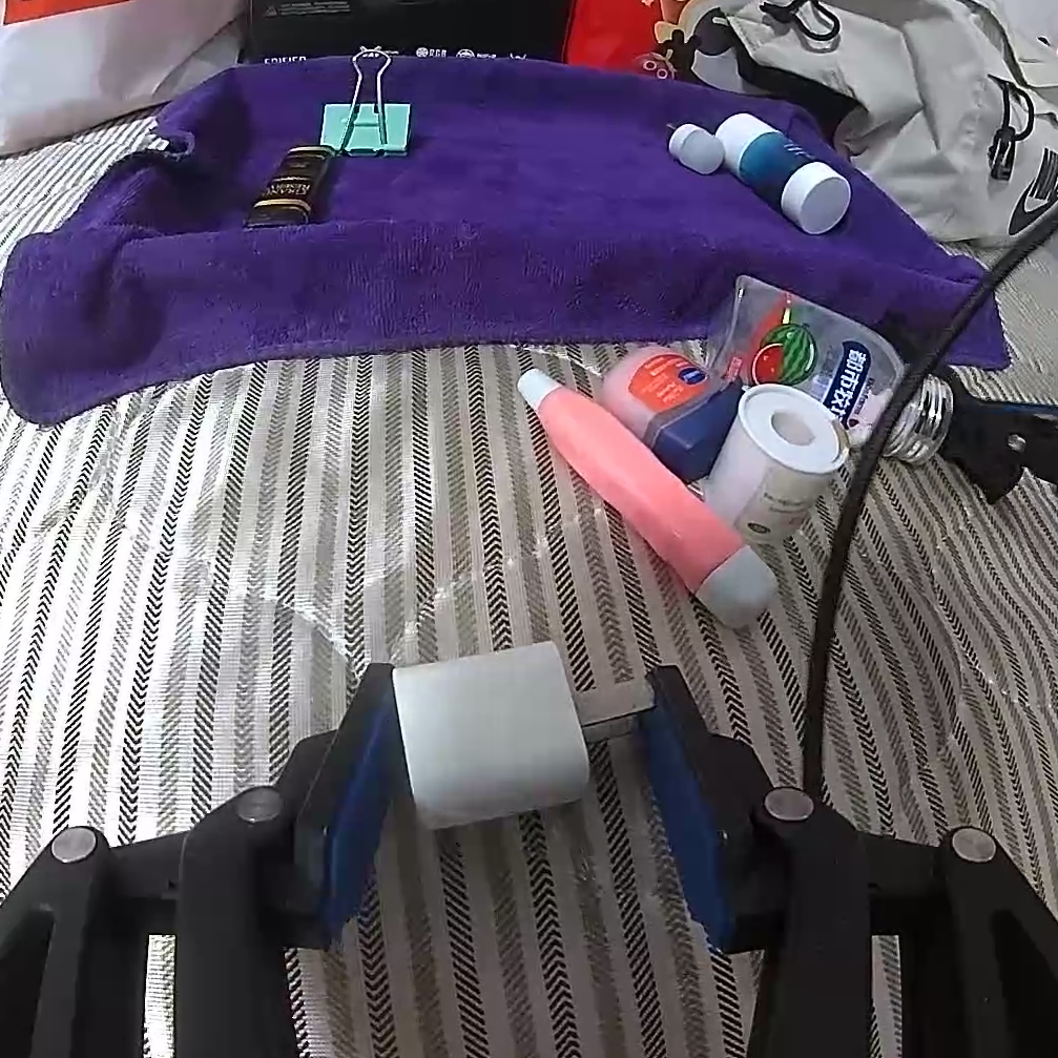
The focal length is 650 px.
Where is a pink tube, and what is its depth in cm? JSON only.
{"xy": [654, 498], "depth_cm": 15.1}
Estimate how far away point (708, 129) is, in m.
0.32
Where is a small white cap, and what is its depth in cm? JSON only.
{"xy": [698, 146], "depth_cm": 28.6}
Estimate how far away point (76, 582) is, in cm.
12.8
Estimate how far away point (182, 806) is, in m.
0.10
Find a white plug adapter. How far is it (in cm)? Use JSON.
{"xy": [488, 734], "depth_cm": 9.7}
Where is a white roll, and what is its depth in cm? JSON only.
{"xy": [780, 461], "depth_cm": 14.0}
